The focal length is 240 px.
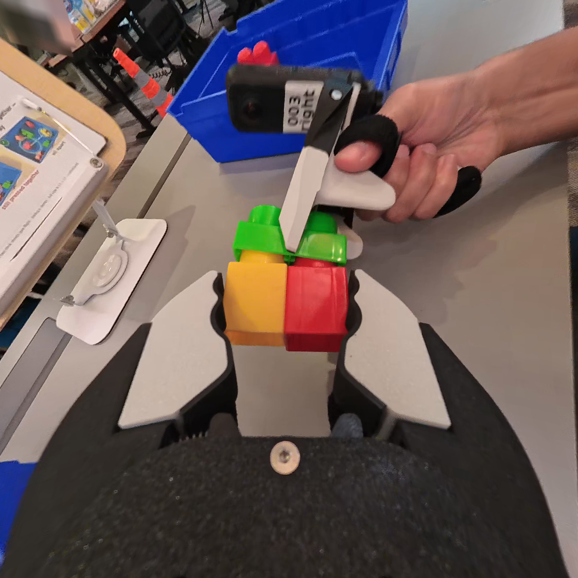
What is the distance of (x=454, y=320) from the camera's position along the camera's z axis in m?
0.20

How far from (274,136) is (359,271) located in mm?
308

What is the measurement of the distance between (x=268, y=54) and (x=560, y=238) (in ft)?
1.50

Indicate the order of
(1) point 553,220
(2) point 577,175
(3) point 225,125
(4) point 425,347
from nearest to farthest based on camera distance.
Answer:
(4) point 425,347 → (1) point 553,220 → (3) point 225,125 → (2) point 577,175

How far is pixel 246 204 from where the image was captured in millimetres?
360

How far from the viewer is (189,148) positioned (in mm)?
511

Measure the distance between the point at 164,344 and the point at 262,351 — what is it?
17.7cm

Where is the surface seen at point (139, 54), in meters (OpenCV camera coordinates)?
(-1.366, -2.144, 2.216)

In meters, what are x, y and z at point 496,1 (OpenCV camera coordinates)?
(0.280, -0.386, 0.326)

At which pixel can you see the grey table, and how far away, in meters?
(438,312), 0.202 meters

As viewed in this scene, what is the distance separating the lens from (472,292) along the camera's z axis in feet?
0.65

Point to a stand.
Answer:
(138,255)

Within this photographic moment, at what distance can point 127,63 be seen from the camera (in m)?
1.35

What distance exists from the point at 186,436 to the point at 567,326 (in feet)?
0.79

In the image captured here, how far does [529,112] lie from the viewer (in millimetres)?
168

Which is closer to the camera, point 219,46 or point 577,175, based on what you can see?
point 219,46

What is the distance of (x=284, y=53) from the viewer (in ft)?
1.35

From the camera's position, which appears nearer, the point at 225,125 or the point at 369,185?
the point at 369,185

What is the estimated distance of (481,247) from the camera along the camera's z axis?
0.21 meters

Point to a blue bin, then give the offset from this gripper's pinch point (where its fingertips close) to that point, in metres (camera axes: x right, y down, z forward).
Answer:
(208, 117), offset (-0.114, -0.233, 0.201)

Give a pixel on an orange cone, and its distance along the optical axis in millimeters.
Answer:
(144, 81), 1432 millimeters

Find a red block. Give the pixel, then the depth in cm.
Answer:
(315, 303), 11.8 cm

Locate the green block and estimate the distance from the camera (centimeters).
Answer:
(259, 237), 13.3 centimeters
